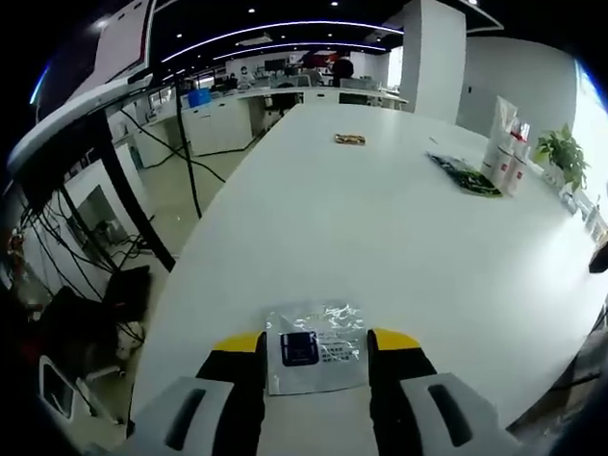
(1) Where along the depth axis is the spot at (410,190), counting from the camera? In m, please.
Solution: The camera is 0.242 meters from the spot at (410,190).
(2) Say the depth of the spot at (371,240). In m, please.
Solution: Close to 0.177 meters.
(3) Determine whether the spot at (327,291) is positioned at a distance of less than 0.32 meters from the camera. Return a boolean.
Solution: true
(4) The spot at (251,247) is how far from the camera? In m, please.
Solution: 0.175 meters or so.
(5) What's the length of the vector from the spot at (323,177) to the spot at (279,321)? In m, please.
Solution: Estimated: 0.198 meters.
(6) Now determine: the spot at (323,177) or the spot at (240,288), which is farther from the camera?
Solution: The spot at (323,177) is the farther one.
(7) What's the depth to the spot at (279,321)? In m, please.
Solution: I'd estimate 0.121 meters.
